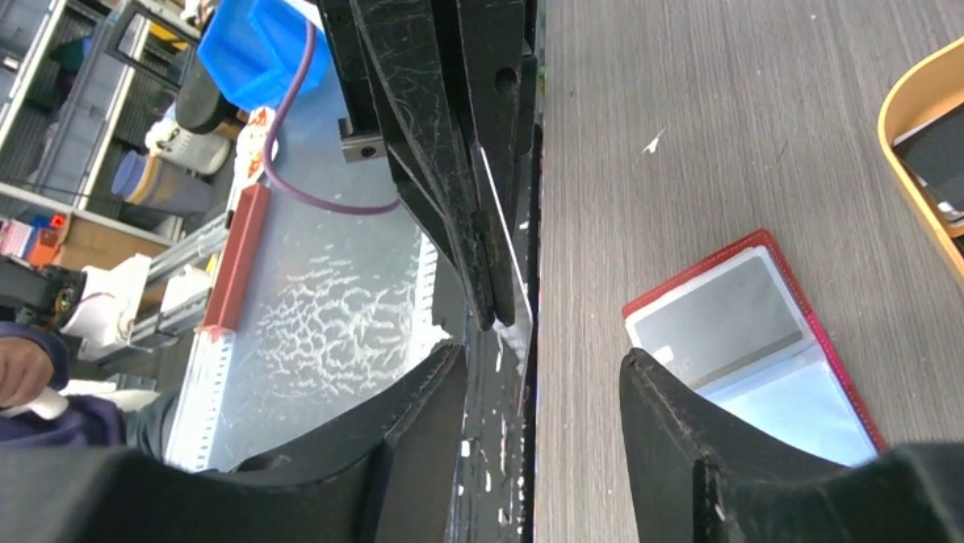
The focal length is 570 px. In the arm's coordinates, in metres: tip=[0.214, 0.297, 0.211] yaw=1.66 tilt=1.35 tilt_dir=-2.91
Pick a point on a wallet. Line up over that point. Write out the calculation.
Wallet: at (725, 324)
Going straight down, the gripper lands at: (752, 455)
Error right in the picture: about -0.001 m
Error up in the picture: about 0.070 m
Picture right, in the arm's axes = (cos(yaw), sin(yaw)) = (cos(1.66), sin(1.66)) = (-0.089, 0.996)
Picture up, in the arm's axes = (-sin(yaw), cos(yaw)) = (-0.996, -0.089)
Move = error right * picture right + error up * picture up = -0.001 * (-0.089, 0.996) + 0.070 * (-0.996, -0.089) = (-0.070, -0.007) m
New position = tip + move = (0.214, 0.297) + (-0.070, -0.007) = (0.144, 0.290) m
Length of the move = sqrt((-0.070)^2 + (-0.007)^2) = 0.070 m
Lined up before moving (within 0.02 m)? 0.070 >= 0.02, so no
